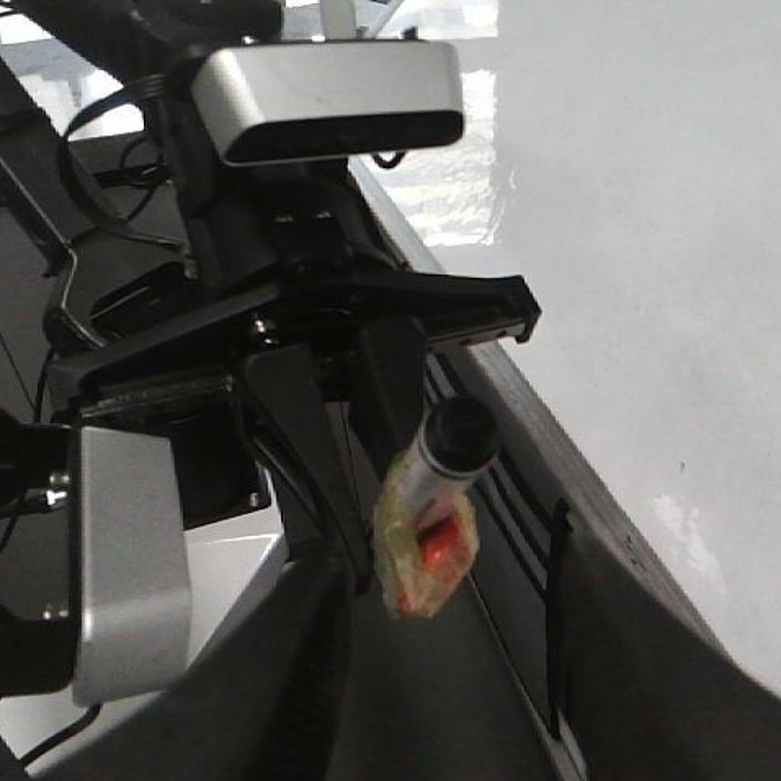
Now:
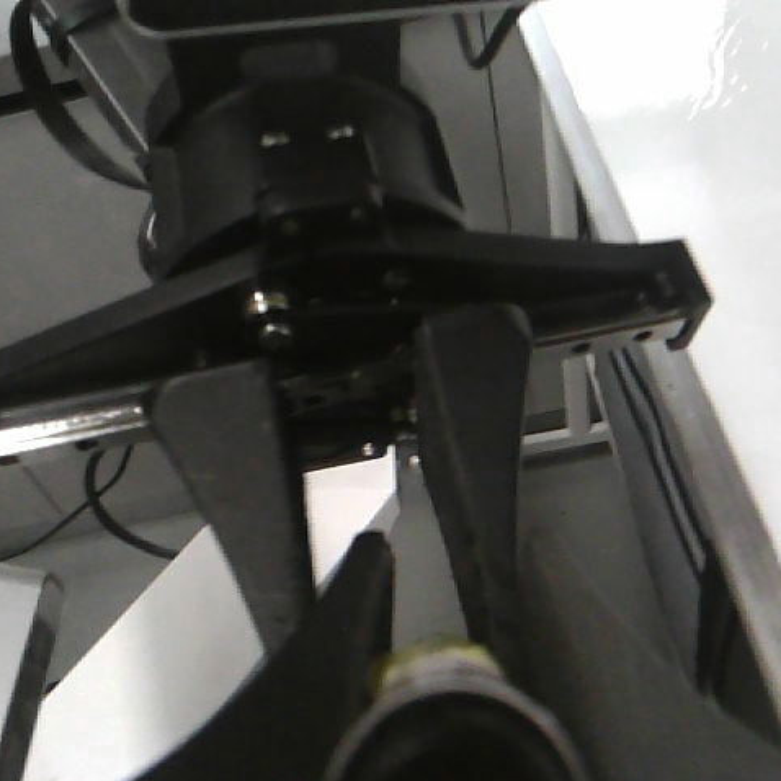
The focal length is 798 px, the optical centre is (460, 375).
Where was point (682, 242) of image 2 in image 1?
moved
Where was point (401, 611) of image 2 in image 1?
on the gripper
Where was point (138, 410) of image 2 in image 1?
moved
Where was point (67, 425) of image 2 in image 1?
moved
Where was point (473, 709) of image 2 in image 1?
on the gripper
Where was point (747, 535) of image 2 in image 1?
[589, 489]
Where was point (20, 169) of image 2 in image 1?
out of view
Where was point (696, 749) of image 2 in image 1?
on the gripper
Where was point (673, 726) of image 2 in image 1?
on the gripper
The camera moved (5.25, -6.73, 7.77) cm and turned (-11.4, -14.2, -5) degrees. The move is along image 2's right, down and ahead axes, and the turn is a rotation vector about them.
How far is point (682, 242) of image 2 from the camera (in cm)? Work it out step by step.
Match in image 1: it moved, so can't triangulate
Estimated depth ~ 17.7 cm
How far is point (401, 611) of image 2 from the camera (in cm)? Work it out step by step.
Match in image 1: it moves with the camera, so can't triangulate
Estimated depth ~ 8.9 cm
